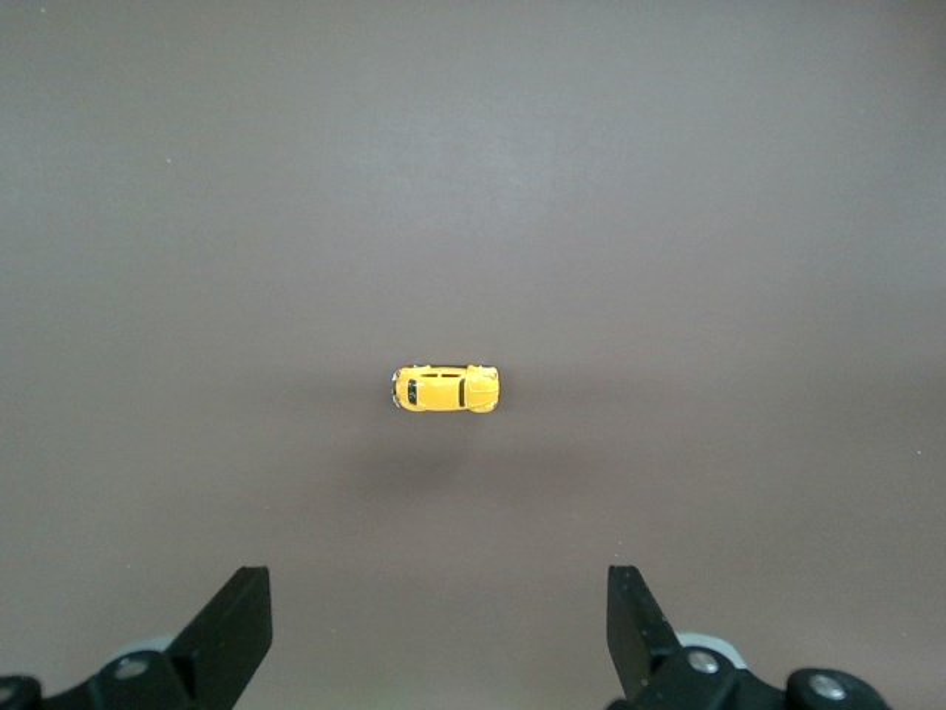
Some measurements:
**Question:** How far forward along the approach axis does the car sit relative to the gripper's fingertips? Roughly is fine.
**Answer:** 41 centimeters

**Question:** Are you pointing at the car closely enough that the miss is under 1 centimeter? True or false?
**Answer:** False

